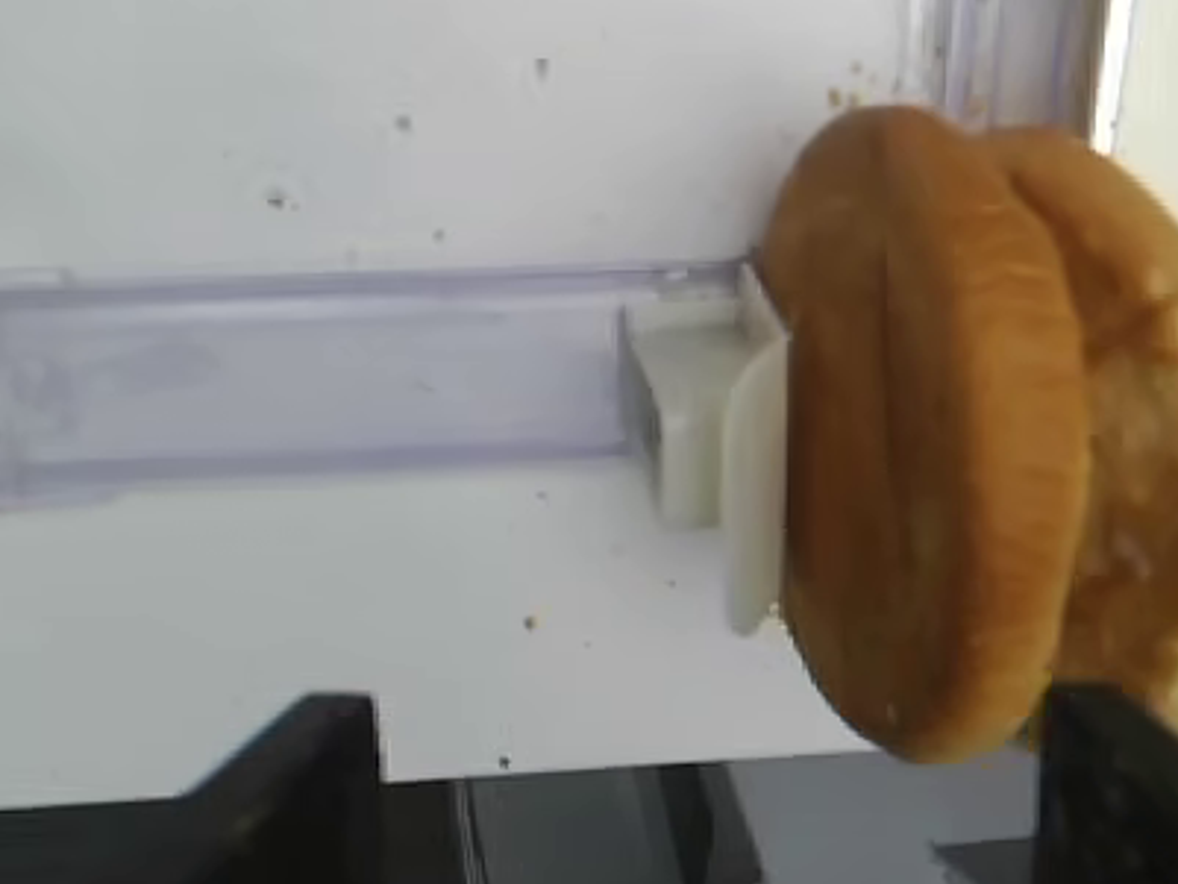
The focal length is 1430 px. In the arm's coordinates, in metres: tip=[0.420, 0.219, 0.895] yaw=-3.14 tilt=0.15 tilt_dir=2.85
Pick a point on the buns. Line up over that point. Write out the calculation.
Buns: pixel (1026, 430)
Spot straight below the gripper: (588, 321)
Offset right in the picture ≈ 0.040 m
Offset up in the picture ≈ 0.015 m (as if seen from straight overhead; perspective puts the point's pixel below the landing spot)
Picture right, in the arm's axes = (cos(yaw), sin(yaw)) = (cos(-3.14), sin(-3.14)) = (-1.000, -0.002)
Picture up, in the arm's axes = (-sin(yaw), cos(yaw)) = (0.002, -1.000)
Move = offset right · picture right + offset up · picture up = 0.040 · (-1.000, -0.002) + 0.015 · (0.002, -1.000) = (-0.040, -0.015) m
Goal = tip + move = (0.420, 0.219) + (-0.040, -0.015) = (0.380, 0.204) m
Length of the move = √((-0.040)² + (-0.015)²) = 0.043 m
Lined up to begin with (within 0.02 m)? 0.043 ≥ 0.02, so no
